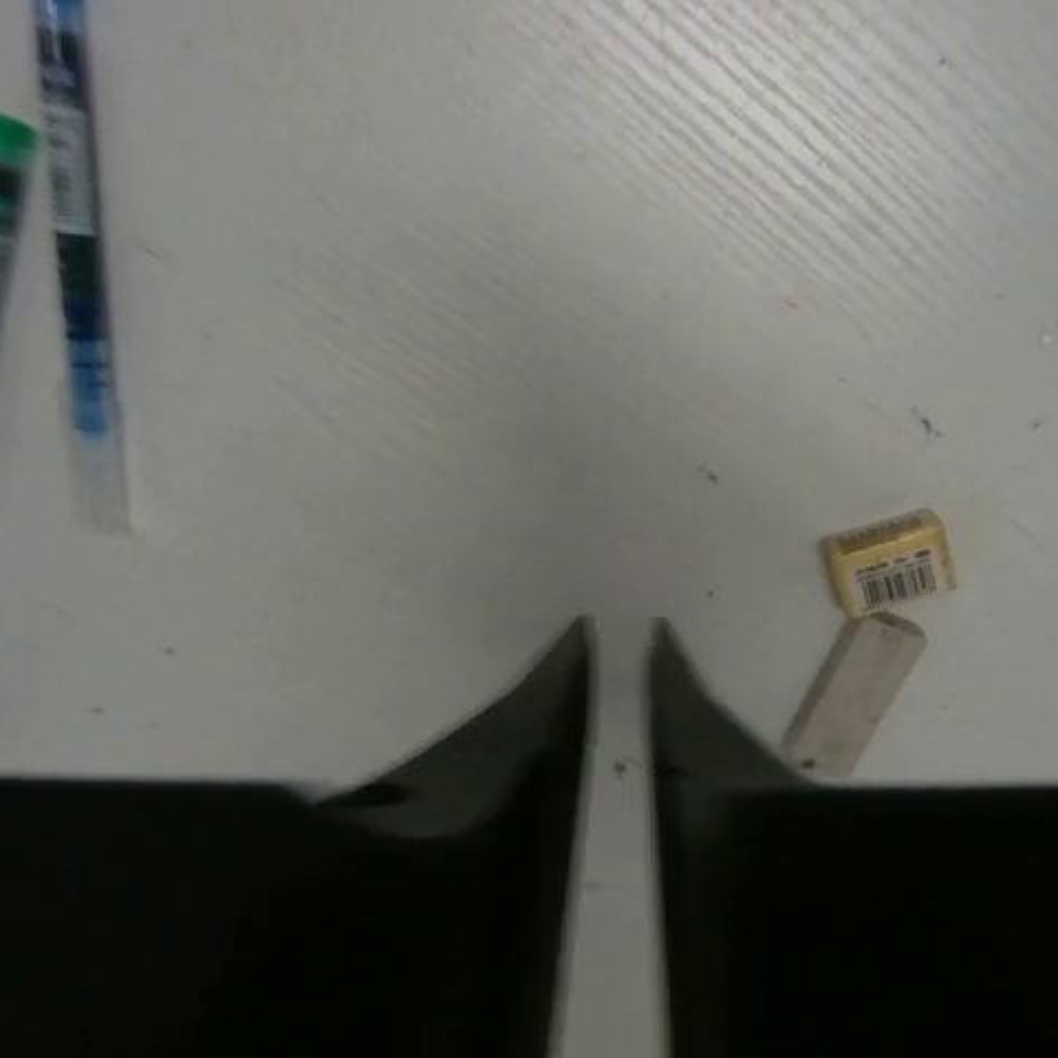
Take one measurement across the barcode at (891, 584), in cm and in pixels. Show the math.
True span ≈ 2.0 cm
Edges: (863, 591), (934, 575)
Apparent span = √((934 - 863)² + (591 - 575)²) = 73 px
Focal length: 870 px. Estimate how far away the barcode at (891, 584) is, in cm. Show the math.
Depth = focal length · true span / apparent span = 870 · 2.0 / 73 = 23.8 cm
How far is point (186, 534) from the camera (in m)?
0.256
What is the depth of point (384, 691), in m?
0.272
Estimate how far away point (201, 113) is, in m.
0.218
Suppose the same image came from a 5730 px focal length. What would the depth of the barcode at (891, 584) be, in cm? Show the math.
Depth = focal length · true span / apparent span = 5730 · 2.0 / 73 = 157.0 cm
